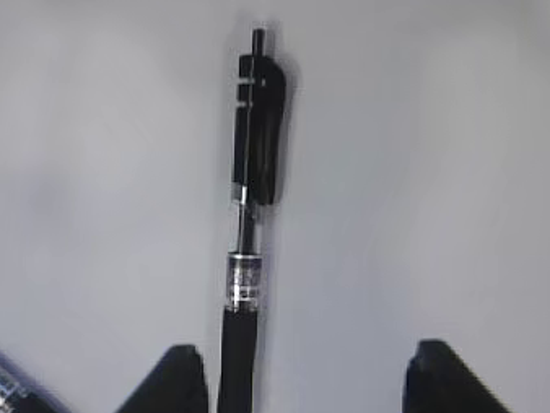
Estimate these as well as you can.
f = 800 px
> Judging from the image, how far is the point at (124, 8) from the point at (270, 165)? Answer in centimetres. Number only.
7.4
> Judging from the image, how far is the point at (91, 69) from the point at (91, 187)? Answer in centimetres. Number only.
4.1
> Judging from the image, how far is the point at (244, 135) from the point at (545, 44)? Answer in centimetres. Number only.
10.3
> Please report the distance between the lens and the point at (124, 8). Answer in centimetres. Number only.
27.5
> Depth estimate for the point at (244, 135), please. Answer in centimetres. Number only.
26.1
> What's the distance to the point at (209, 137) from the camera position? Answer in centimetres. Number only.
27.3
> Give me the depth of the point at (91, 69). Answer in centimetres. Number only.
27.7
